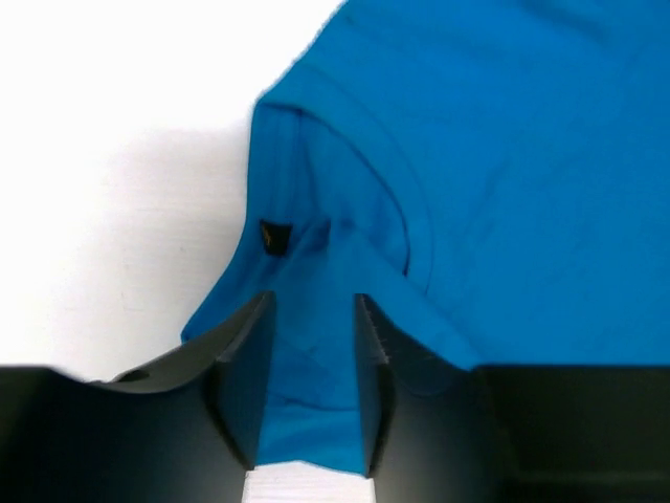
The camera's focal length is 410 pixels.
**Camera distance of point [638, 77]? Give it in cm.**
20.7 centimetres

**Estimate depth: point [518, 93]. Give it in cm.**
20.4 centimetres

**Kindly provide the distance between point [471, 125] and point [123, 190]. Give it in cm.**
17.8 centimetres

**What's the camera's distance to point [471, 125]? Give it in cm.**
20.8 centimetres

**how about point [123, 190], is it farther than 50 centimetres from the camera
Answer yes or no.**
No

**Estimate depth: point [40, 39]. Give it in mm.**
177 millimetres

